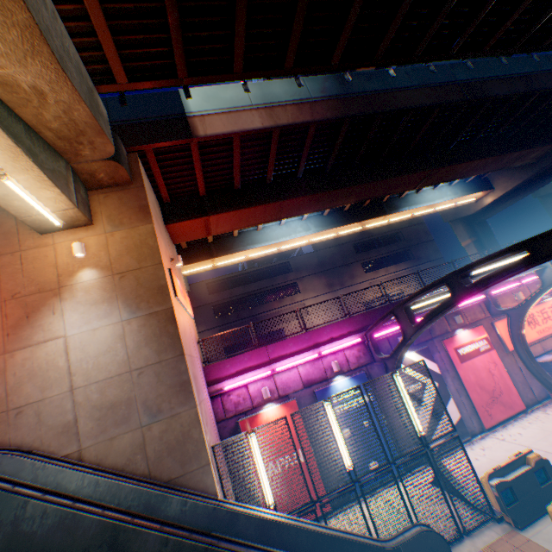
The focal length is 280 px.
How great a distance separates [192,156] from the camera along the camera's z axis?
1202 cm

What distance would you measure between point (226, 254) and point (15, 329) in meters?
12.2

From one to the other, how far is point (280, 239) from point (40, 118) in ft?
48.4

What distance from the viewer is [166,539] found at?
4949mm

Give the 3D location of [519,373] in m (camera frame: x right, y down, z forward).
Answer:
(12.65, 5.08, 14.33)

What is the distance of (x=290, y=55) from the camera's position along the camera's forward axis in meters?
8.95

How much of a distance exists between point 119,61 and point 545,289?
17442mm

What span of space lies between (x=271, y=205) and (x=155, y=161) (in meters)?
5.82

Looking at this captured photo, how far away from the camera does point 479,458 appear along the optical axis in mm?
11438

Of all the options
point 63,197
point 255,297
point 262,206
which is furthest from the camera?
point 255,297

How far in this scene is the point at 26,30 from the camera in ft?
15.4

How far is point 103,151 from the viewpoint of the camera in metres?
8.29

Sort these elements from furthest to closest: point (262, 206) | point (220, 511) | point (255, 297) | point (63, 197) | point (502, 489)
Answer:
point (255, 297)
point (262, 206)
point (502, 489)
point (63, 197)
point (220, 511)

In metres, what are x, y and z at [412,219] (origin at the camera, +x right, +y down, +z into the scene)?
(20.96, -8.66, 42.31)

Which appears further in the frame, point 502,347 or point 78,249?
point 502,347

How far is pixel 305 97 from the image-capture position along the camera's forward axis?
12.4 meters

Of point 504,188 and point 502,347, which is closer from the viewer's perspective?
point 502,347

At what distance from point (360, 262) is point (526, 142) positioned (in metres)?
21.6

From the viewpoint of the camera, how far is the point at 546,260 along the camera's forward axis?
5.28 meters

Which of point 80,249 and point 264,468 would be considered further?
point 80,249

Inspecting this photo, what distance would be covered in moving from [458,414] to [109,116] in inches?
776

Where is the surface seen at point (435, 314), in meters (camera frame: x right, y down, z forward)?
(4.86, 1.17, 8.43)

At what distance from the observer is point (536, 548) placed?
23.1ft
